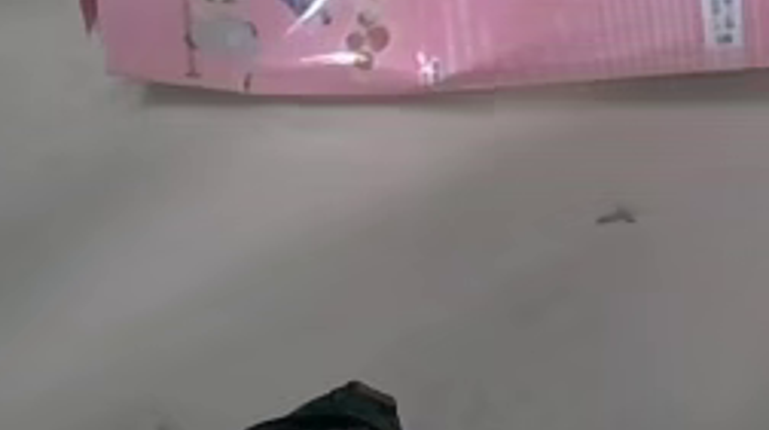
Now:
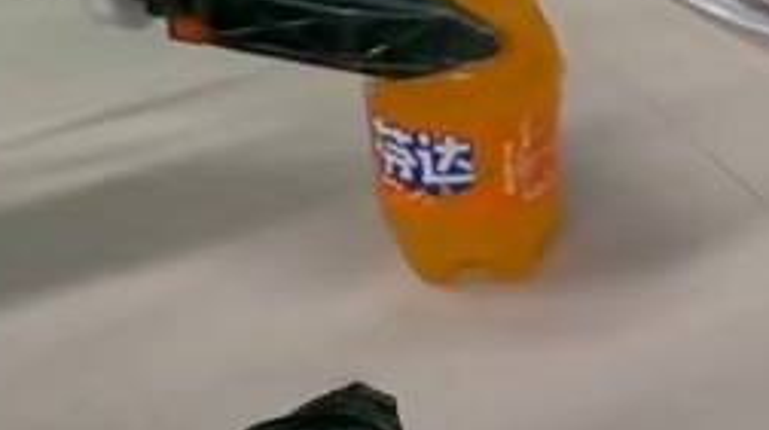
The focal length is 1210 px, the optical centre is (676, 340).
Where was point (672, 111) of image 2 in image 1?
out of view
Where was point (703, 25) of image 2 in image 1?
out of view
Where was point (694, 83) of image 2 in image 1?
out of view
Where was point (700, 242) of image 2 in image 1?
out of view
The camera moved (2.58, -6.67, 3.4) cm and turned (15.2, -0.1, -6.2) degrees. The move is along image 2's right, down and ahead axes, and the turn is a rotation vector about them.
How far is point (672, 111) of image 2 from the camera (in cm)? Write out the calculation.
Same point in image 1: out of view, so can't triangulate
Depth by eye ≈ 48.0 cm
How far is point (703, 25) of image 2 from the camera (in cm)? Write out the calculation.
Same point in image 1: out of view, so can't triangulate
Depth by eye ≈ 53.7 cm
